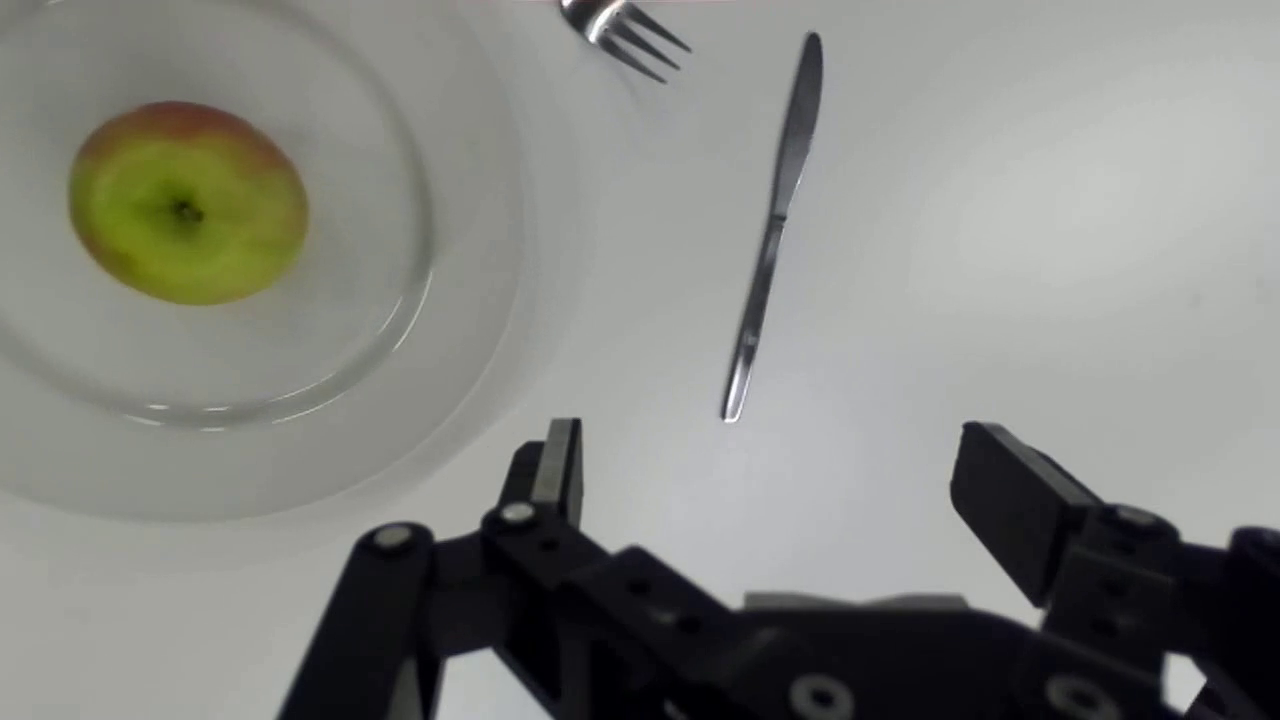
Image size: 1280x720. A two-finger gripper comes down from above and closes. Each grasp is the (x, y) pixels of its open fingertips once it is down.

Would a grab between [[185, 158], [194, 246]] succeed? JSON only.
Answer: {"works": false, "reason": "too_narrow"}

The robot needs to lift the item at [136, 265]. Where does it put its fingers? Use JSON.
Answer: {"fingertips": [[132, 73], [267, 315]]}

